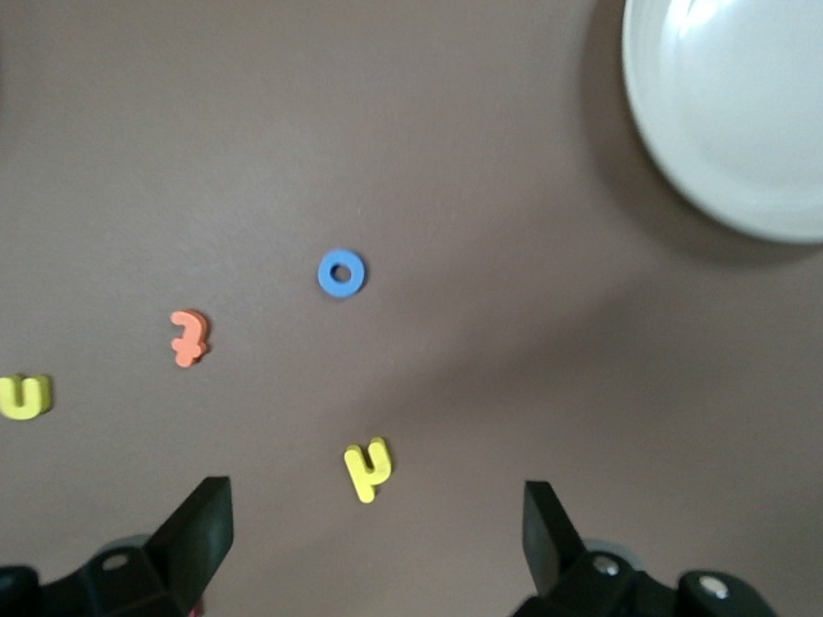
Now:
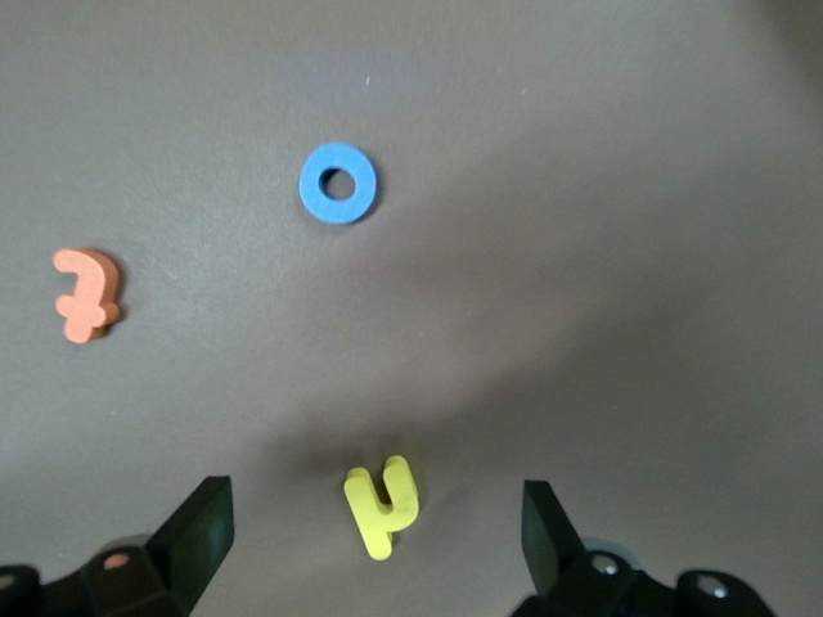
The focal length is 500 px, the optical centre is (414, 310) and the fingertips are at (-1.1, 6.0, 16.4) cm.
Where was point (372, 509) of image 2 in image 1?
[361, 470]
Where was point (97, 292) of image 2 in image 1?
[196, 336]
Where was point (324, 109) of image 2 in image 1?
[332, 228]
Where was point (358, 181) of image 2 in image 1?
[353, 272]
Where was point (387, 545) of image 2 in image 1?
[371, 493]
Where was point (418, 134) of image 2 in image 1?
[390, 242]
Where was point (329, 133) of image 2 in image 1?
[336, 242]
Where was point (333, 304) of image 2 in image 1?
[338, 343]
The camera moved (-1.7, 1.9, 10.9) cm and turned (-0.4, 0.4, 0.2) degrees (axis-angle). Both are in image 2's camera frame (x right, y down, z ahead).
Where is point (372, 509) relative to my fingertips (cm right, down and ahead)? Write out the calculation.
In image 1: (361, 470)
Lens distortion: small
With the camera's turn undone = (361, 470) rotated by (0.4, -0.4, -0.2) degrees = (358, 466)
Disparity in y = 466 - 509 = -43 px
Pixels from centre = 466 - 310 = 156 px
Depth = (focal length × move down - pixels from centre × move ahead) / disparity = (500 × 1.9 - 156 × 10.9) / (-43) = (950 - 1700.4) / (-43) = -750.4 / (-43) = 17.5 cm
Right of the camera = (x - centre x) × depth / focal length = (372 - 414) × 17.5 / 500 = -1.5 cm
Down from the camera = (y - centre y) × depth / focal length = (509 - 310) × 17.5 / 500 = 7.0 cm
From the fingertips = (right, down, depth) - fingertips = (-1.5, 7.0, 17.5) - (-1.1, 6.0, 16.4) = (-0.4, 1.0, 1.1) cm
Between the fingers? maybe
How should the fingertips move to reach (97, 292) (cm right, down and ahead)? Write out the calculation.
In image 1: (196, 336)
Lens distortion: small
With the camera's turn undone = (196, 336) rotated by (0.4, -0.4, -0.2) degrees = (192, 333)
Disparity in x = 192 - 97 = 95 px
Pixels from centre = 192 - 414 = -222 px
Depth = (focal length × move right - pixels from centre × move ahead) / disparity = (500 × (-1.7) - (-222) × 10.9) / 95 = (-850 - (-2419.8)) / 95 = 1569.8 / 95 = 16.5 cm
Right of the camera = (x - centre x) × depth / focal length = (97 - 414) × 16.5 / 500 = -10.5 cm
Down from the camera = (y - centre y) × depth / focal length = (292 - 310) × 16.5 / 500 = -0.6 cm
From the fingertips = (right, down, depth) - fingertips = (-10.5, -0.6, 16.5) - (-1.1, 6.0, 16.4) = (-9.4, -6.6, 0.1) cm
Between the fingers? no
